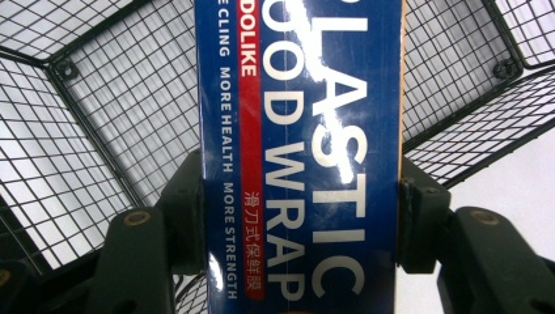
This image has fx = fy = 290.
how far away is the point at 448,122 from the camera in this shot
That's 9.0 in.

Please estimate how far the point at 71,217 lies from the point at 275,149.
~9.2 in

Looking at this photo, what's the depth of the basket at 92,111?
Around 9.1 in.

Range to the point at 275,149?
It's about 3.0 in away.

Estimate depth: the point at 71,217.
9.1 in, roughly.

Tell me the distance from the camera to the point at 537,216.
Roughly 9.1 in.

